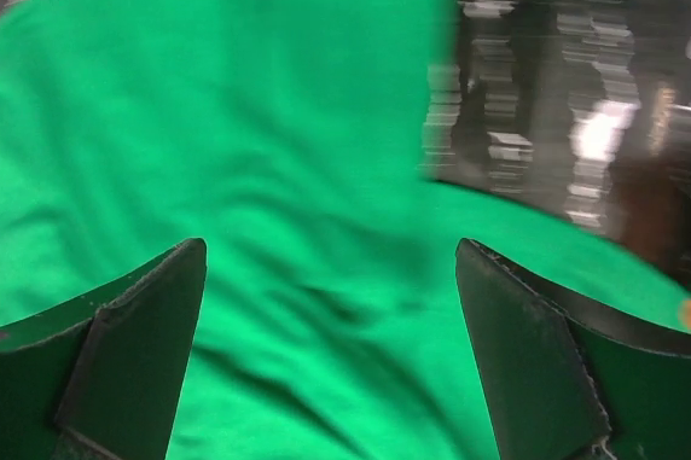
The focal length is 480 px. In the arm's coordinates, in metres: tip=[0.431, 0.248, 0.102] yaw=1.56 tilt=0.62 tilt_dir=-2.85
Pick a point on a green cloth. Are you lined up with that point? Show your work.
Green cloth: pixel (127, 118)
Going straight down, the gripper lands at: (367, 182)
Error right in the picture ≈ -0.125 m
Error up in the picture ≈ 0.029 m
Picture right, in the arm's axes = (cos(yaw), sin(yaw)) = (cos(1.56), sin(1.56)) = (0.011, 1.000)
Picture up, in the arm's axes = (-sin(yaw), cos(yaw)) = (-1.000, 0.011)
Move = error right * picture right + error up * picture up = -0.125 * (0.011, 1.000) + 0.029 * (-1.000, 0.011) = (-0.030, -0.125) m
Goal = tip + move = (0.431, 0.248) + (-0.030, -0.125) = (0.401, 0.123) m
Distance to move = sqrt((-0.030)^2 + (-0.125)^2) = 0.129 m
Lined up (within 0.02 m)? 0.129 >= 0.02, so no
